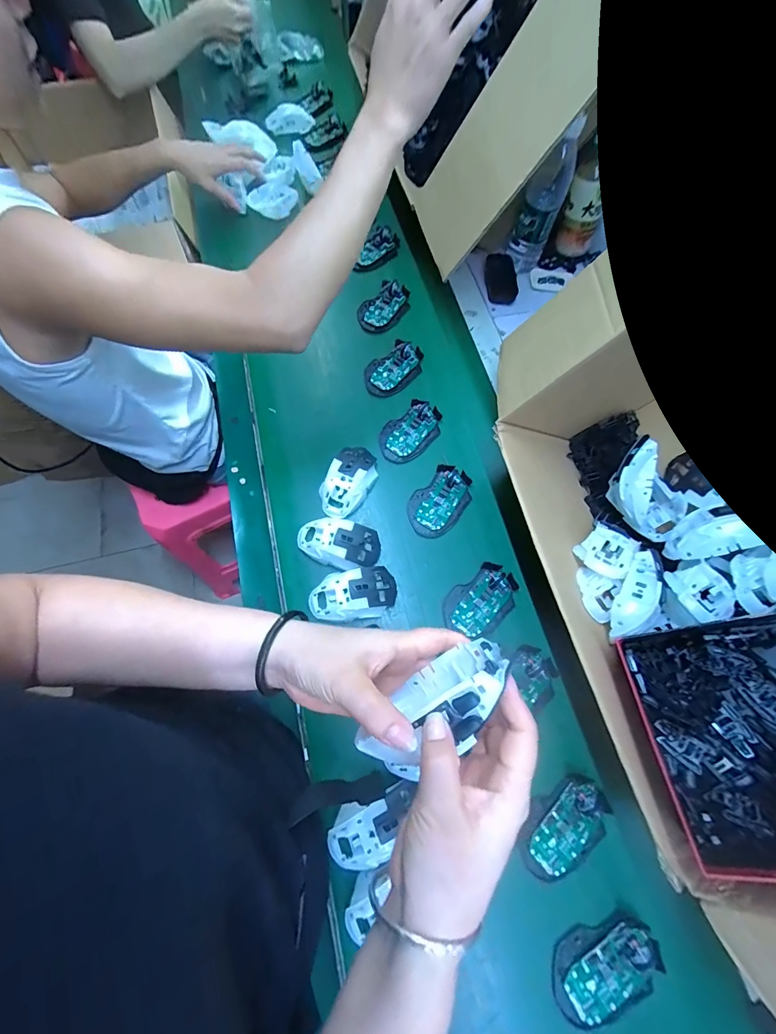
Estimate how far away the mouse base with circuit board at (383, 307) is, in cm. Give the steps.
Endpoints: (362, 329), (406, 287)
True size ≈ 10.9 cm
Size in pixels = √((406 − 362)² + (329 − 287)²) = 61 px
Focal length ≈ 390 px
Depth = focal length × true size ÷ size in pixels = 390 × 10.9 ÷ 61 = 69.7 cm
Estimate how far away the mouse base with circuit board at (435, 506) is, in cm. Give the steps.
Endpoints: (465, 472), (414, 530)
True size ≈ 11.5 cm
Size in pixels = √((465 − 414)² + (530 − 472)²) = 77 px
Depth = focal length × true size ÷ size in pixels = 390 × 11.5 ÷ 77 = 58.2 cm
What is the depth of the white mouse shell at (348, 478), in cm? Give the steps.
Endpoints: (365, 448), (328, 517)
True size ≈ 11.6 cm
Size in pixels = √((365 − 328)² + (517 − 448)²) = 78 px
Depth = focal length × true size ÷ size in pixels = 390 × 11.6 ÷ 78 = 58.0 cm
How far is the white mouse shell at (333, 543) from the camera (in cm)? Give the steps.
Endpoints: (296, 538), (380, 550)
True size ≈ 11.9 cm
Size in pixels = √((380 − 296)² + (550 − 538)²) = 85 px
Depth = focal length × true size ÷ size in pixels = 390 × 11.9 ÷ 85 = 54.6 cm
